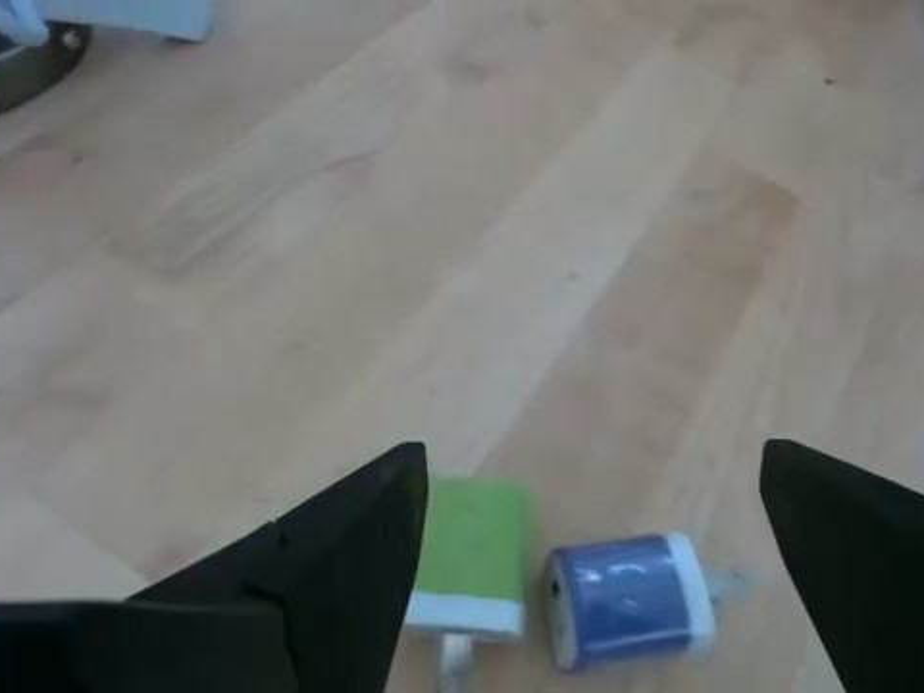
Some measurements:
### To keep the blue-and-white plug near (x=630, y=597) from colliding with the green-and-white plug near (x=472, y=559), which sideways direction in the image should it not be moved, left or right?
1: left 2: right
1

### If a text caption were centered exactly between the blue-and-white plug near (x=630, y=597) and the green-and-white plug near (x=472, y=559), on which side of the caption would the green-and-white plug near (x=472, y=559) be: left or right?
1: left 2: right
1

